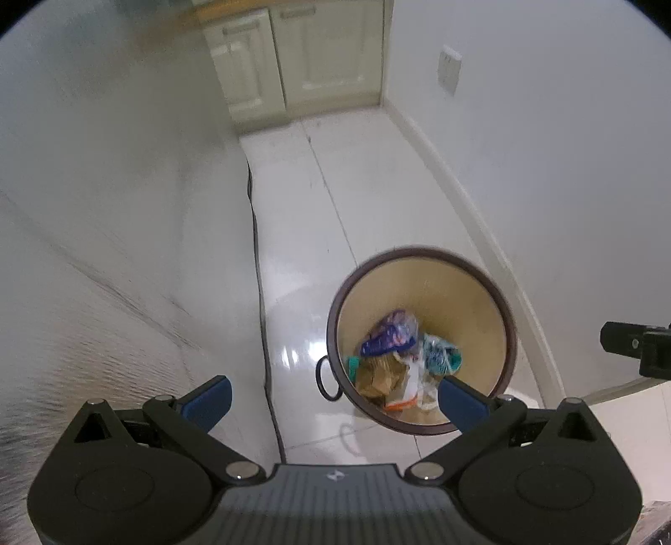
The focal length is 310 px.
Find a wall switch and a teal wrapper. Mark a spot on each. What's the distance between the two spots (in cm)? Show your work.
Wall switch: pixel (446, 69), depth ≈ 55.8 cm
Teal wrapper: pixel (440, 356), depth ≈ 52.4 cm
Offset across the image ≈ 66.2 cm
Depth offset = 55.8 - 52.4 = 3.4 cm
Distance = √(offset across the image² + depth offset²) = √(66.2² + 3.4²) = 66.3 cm
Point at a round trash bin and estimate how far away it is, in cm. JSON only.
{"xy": [469, 268], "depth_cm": 40.7}
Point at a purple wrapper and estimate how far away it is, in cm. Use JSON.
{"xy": [390, 336], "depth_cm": 54.0}
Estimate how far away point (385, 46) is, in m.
0.748
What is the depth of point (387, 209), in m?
0.779
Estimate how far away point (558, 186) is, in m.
0.403
